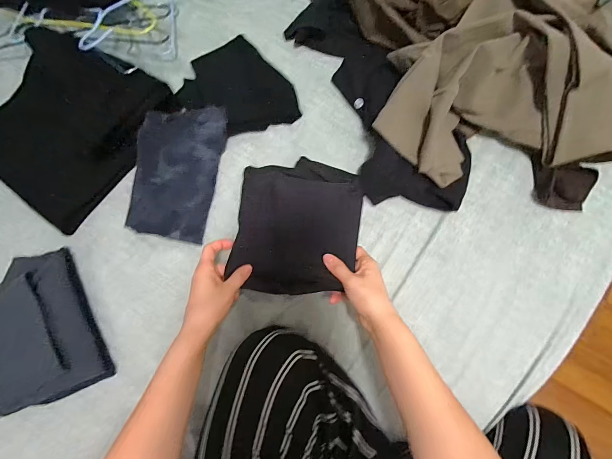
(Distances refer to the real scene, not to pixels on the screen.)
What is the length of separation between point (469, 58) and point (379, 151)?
160 millimetres

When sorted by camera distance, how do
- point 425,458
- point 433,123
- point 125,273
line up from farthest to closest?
point 125,273, point 433,123, point 425,458

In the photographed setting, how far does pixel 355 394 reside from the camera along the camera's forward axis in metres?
0.447

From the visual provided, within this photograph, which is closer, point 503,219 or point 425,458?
point 425,458

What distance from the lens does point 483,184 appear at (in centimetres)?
51.5

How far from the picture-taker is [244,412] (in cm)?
37.4

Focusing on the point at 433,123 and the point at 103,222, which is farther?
the point at 103,222

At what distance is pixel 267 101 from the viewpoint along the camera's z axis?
550 mm

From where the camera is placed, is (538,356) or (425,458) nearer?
(425,458)

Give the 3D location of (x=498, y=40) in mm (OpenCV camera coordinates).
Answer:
(245, -242, 412)

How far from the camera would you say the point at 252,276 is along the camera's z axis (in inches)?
17.60

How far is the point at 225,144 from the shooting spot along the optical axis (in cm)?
54.0

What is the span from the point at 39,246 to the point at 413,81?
0.656 metres

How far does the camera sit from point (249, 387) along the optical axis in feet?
1.254

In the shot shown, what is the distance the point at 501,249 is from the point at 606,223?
0.545 ft

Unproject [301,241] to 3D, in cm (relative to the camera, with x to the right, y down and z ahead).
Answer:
(-0.8, 1.8, 46.2)

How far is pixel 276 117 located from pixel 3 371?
0.572 m

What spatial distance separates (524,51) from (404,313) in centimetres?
39.5

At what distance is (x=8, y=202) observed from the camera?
52.9 cm

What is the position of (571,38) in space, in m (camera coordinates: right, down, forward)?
(0.321, -0.231, 0.394)

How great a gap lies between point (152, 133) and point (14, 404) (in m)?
0.440

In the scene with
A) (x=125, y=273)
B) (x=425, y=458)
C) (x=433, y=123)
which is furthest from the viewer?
(x=125, y=273)

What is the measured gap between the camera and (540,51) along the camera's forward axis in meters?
0.407
